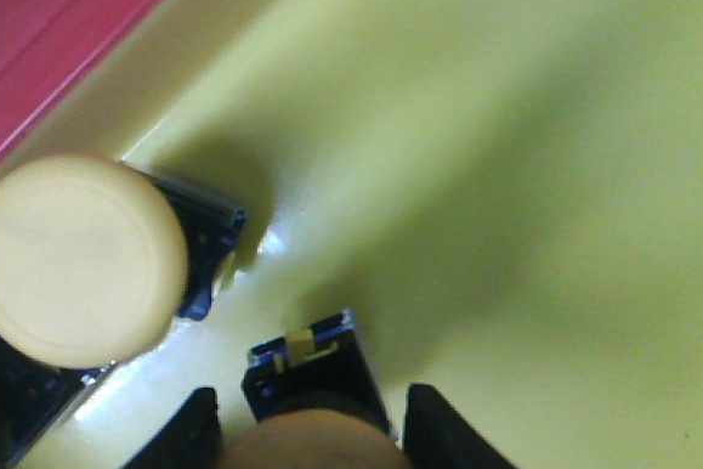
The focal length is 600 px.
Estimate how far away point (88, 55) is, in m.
0.15
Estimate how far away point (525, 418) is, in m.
0.19
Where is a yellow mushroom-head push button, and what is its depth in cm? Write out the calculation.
Location: (78, 250)
Edge pixels: (77, 154), (77, 367)
Size in the image = 367 - 154 = 213 px
True size ≈ 3.9 cm
Distance from the camera = focal length * true size / size in the image = 600 * 3.9 / 213 = 11.0 cm
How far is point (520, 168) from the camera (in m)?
0.18
